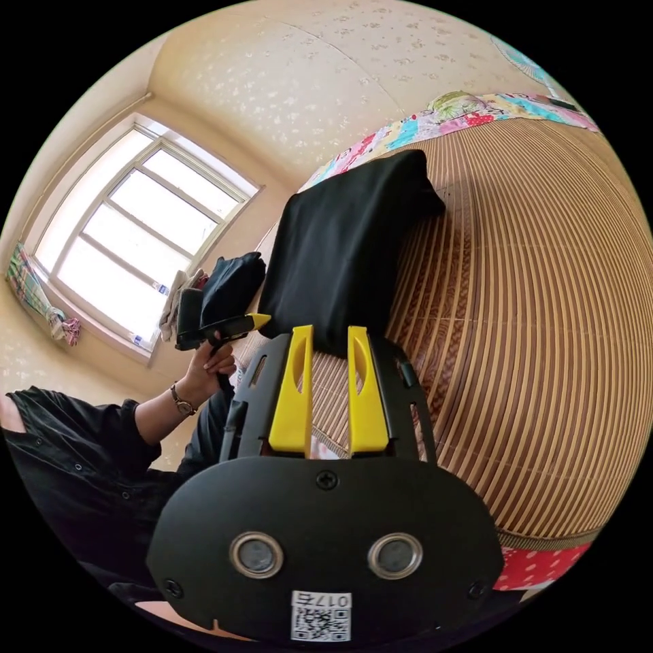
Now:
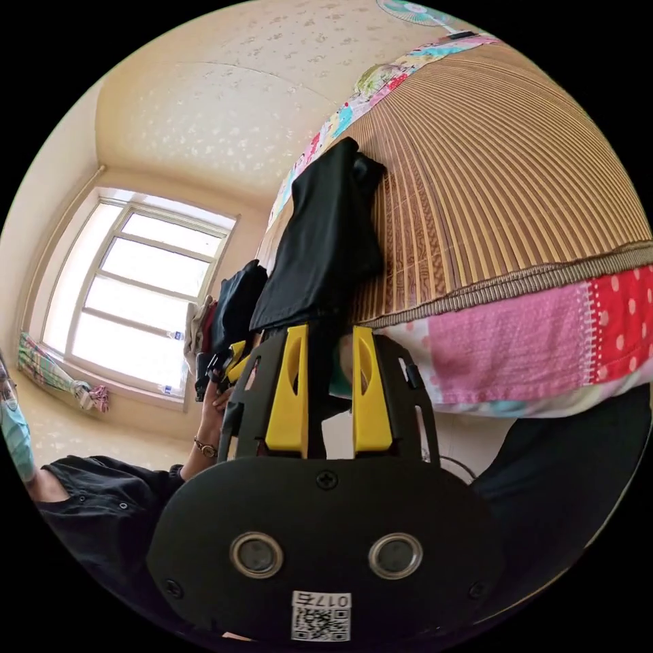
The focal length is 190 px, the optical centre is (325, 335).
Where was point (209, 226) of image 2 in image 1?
[230, 187]
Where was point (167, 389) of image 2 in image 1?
[137, 339]
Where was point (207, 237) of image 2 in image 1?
[225, 196]
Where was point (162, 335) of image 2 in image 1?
[148, 283]
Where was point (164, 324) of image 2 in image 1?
[153, 273]
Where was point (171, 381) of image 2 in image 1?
[143, 333]
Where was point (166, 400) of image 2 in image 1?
[134, 350]
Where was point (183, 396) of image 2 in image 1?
[151, 351]
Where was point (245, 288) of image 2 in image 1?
[240, 280]
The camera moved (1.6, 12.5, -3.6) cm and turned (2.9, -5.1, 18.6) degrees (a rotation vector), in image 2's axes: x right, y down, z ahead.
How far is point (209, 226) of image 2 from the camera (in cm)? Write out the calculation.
Same point in image 1: (230, 187)
Lens distortion: too large to triangulate
Estimated depth ≈ 180.5 cm
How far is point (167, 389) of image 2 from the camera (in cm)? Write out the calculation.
Same point in image 1: (137, 339)
Lens distortion: too large to triangulate
Estimated depth ≈ 143.7 cm
